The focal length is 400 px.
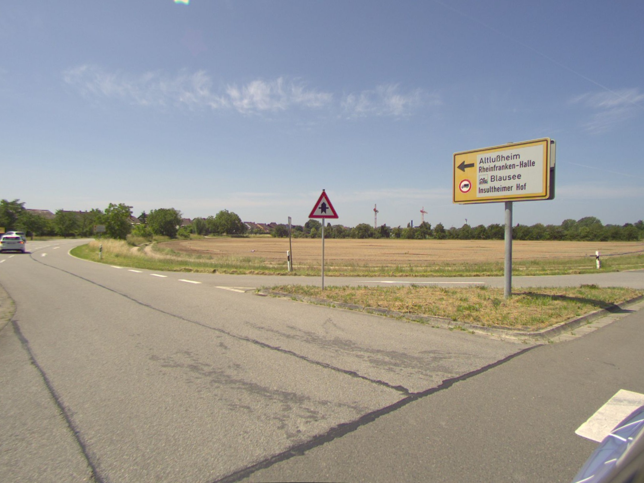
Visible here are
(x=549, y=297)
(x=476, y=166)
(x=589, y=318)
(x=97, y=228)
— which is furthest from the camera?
(x=97, y=228)

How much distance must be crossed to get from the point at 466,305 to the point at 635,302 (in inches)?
201

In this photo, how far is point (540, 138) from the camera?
8.94m

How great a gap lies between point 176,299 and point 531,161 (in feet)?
29.2

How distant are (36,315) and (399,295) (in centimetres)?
783

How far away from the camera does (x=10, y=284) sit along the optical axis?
12347 mm

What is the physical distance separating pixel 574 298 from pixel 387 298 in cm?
426

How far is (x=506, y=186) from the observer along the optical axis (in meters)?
9.47

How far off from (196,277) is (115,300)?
6.51 m

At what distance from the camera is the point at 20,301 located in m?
9.22

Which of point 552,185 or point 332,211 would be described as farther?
point 332,211

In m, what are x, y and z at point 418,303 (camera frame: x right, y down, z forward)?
(2.02, 1.25, 8.54)

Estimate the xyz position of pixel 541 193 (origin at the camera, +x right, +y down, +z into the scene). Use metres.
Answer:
(4.72, -1.00, 8.89)

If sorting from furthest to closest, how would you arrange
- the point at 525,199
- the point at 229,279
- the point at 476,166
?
the point at 229,279 > the point at 525,199 > the point at 476,166

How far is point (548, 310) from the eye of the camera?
26.0 feet

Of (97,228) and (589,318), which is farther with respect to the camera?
(97,228)

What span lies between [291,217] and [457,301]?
11183 millimetres

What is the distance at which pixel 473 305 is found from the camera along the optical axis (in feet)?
27.0

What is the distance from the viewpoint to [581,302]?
29.8 feet

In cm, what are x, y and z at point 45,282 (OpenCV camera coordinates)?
(-933, 134, 1301)

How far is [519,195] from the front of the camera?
35.8ft

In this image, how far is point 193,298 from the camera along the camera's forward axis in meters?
10.1

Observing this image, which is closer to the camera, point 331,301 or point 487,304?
point 487,304
